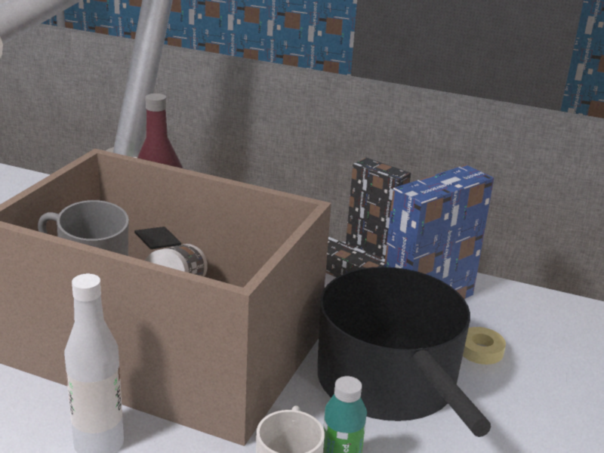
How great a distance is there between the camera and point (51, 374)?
3.667ft

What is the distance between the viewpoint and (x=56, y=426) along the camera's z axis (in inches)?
41.22

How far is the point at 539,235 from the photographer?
1590 mm

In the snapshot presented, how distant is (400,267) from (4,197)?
78.9 cm

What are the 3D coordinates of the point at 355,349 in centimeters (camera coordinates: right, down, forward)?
(6.7, 15.5, 105.5)

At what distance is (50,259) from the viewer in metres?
1.026

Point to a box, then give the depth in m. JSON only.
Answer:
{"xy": [372, 204], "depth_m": 1.388}

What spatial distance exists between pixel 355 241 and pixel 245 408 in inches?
19.68

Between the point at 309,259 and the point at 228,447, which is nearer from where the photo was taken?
the point at 228,447

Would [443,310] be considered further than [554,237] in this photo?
No

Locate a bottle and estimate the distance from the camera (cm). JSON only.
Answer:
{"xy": [345, 418], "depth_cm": 95.2}

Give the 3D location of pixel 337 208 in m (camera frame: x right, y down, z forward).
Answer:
(0.072, -0.038, 1.721)

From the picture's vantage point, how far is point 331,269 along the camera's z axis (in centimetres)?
139.5

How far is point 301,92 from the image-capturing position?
1.638m

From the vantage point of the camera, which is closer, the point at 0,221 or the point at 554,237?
the point at 0,221

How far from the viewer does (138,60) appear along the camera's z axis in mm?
1377

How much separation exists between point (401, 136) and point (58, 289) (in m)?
0.785

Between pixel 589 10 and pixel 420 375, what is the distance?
2.514 m

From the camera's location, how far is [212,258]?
4.101ft
